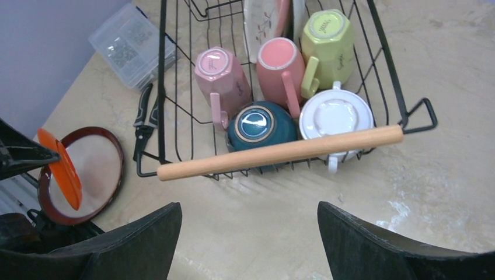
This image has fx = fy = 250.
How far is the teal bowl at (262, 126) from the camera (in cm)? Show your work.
Physical size ≈ 10.1 cm
Edges: (227, 130), (290, 118)
Apparent size = √((290 - 227)² + (130 - 118)²) = 64 px
Depth = focal length × physical size / apparent size = 250 × 10.1 / 64 = 39.5 cm
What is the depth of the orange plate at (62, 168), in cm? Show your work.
Physical size ≈ 13.6 cm
Edges: (43, 129), (80, 205)
Apparent size = √((80 - 43)² + (205 - 129)²) = 85 px
Depth = focal length × physical size / apparent size = 250 × 13.6 / 85 = 40.0 cm
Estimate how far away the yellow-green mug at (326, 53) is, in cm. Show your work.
Physical size ≈ 7.9 cm
Edges: (302, 53), (354, 53)
Apparent size = 354 - 302 = 52 px
Depth = focal length × physical size / apparent size = 250 × 7.9 / 52 = 38.0 cm
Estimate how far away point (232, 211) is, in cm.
44.3
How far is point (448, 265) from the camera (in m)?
0.049
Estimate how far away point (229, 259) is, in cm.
42.0
